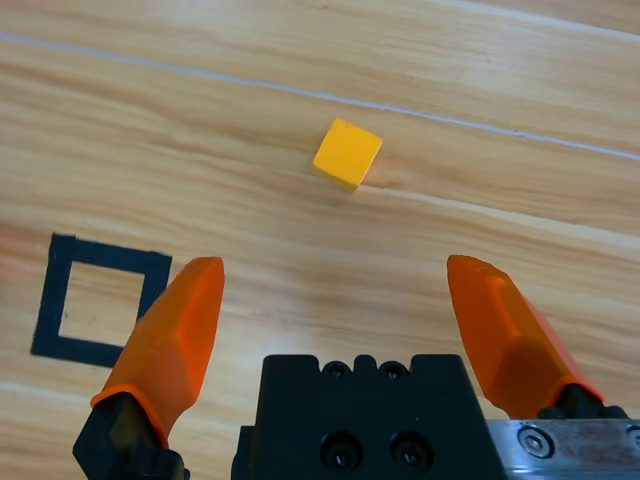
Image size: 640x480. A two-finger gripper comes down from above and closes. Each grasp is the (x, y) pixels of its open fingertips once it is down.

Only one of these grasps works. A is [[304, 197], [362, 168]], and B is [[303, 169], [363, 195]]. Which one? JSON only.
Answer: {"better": "B", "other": "finger_hits_object"}

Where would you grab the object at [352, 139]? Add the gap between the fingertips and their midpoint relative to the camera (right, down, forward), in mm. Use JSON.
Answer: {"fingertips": [[310, 144], [378, 178]], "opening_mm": 60, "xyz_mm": [20, -69, 312]}

